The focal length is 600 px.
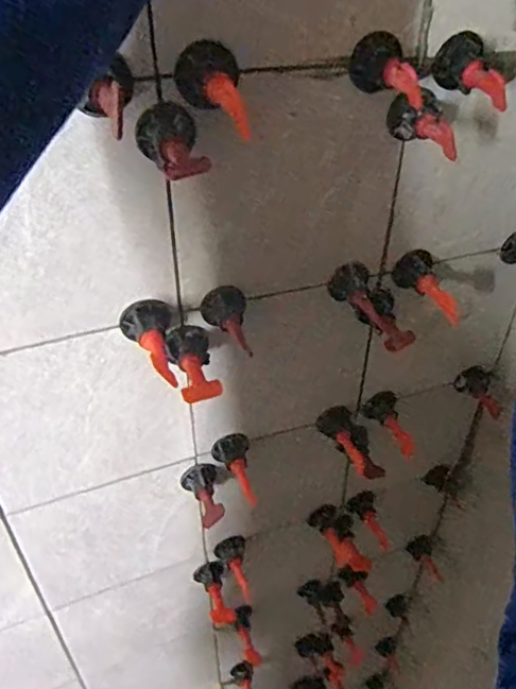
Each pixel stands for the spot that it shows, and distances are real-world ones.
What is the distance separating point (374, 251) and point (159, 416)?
20.5 centimetres

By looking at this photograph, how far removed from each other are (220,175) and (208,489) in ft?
0.90

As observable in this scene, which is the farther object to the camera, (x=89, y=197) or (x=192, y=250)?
(x=192, y=250)

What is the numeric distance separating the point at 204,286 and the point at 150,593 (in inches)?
14.37

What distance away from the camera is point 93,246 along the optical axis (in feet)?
1.17

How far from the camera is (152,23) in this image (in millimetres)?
293

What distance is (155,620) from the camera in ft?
2.10

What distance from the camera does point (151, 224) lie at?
36.0 centimetres

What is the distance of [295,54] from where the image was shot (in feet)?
1.06

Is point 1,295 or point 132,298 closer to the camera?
point 1,295

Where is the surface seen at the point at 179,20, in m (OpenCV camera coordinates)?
(-0.038, -0.158, 0.297)

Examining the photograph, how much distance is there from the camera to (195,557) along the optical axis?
0.61m

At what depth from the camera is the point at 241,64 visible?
316 millimetres

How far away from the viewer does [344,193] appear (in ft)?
1.29

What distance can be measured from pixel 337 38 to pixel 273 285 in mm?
160

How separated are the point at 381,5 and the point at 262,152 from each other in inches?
3.92

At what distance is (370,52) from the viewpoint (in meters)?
0.33

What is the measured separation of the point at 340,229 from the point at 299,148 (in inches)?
2.74

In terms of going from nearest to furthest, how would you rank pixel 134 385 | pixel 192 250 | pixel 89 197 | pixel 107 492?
pixel 89 197 < pixel 192 250 < pixel 134 385 < pixel 107 492

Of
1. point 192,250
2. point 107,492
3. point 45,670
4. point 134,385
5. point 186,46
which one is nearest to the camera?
point 186,46

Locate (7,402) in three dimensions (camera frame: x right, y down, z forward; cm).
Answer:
(-16.4, 3.9, 40.4)

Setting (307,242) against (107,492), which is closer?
(307,242)

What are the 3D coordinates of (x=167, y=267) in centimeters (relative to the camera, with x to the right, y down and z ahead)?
(-5.7, -4.9, 38.4)
